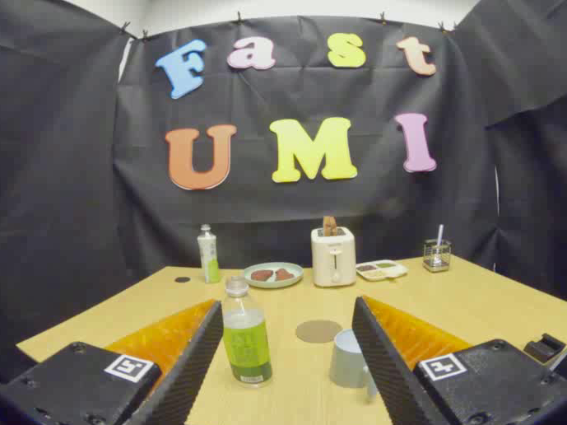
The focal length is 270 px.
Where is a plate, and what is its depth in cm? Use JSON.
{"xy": [289, 267], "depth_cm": 90.6}
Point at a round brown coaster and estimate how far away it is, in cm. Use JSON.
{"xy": [314, 331], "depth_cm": 45.8}
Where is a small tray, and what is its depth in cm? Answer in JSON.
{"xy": [377, 269], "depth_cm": 80.0}
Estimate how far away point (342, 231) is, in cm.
85.1
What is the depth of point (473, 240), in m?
1.004
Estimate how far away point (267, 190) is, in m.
1.048
